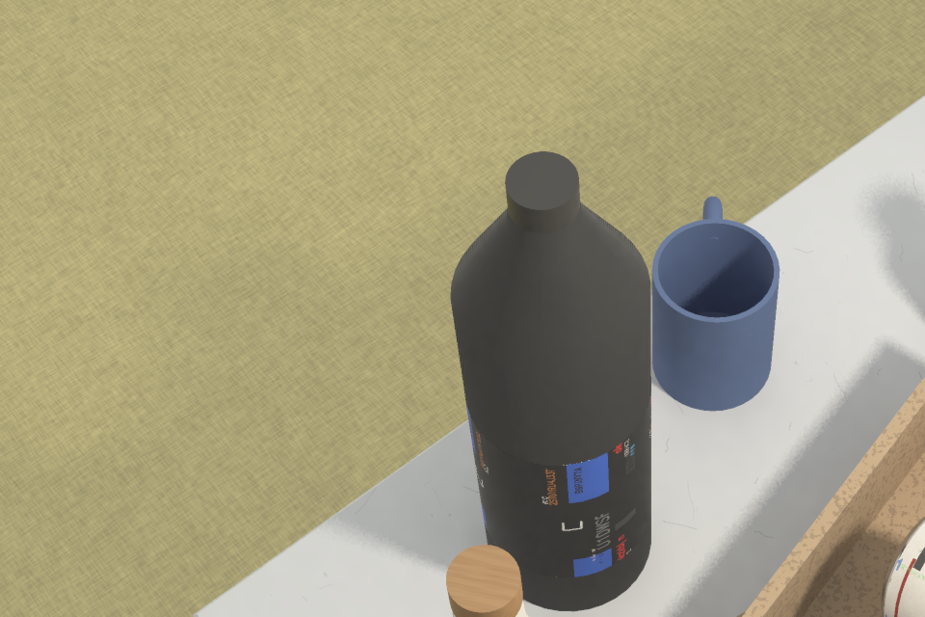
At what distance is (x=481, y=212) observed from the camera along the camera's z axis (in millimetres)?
1927

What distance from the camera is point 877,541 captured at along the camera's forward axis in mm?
1028

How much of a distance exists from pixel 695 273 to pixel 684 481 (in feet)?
0.380

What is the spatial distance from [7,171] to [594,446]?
1253 millimetres

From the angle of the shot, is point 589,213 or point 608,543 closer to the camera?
point 589,213

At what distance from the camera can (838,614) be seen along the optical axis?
1.006 meters

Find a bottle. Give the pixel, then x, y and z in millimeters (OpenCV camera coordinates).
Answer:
[559, 388], at (42, 34, 840)

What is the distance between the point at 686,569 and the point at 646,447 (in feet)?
0.403

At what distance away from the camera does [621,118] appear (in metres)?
1.980

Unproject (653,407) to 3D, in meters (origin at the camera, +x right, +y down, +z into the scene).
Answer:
(0.107, 0.055, 1.088)

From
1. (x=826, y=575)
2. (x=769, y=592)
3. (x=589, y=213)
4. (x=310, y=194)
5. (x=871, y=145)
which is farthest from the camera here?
(x=310, y=194)

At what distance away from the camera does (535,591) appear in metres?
1.012

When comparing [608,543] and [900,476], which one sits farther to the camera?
[900,476]

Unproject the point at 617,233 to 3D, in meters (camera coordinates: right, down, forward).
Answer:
(0.067, -0.032, 0.846)

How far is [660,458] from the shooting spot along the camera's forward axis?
1070 mm

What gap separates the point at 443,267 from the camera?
1.893 meters

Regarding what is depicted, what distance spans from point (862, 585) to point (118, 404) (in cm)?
97.9

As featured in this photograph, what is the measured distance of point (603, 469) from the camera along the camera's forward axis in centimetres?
90.8
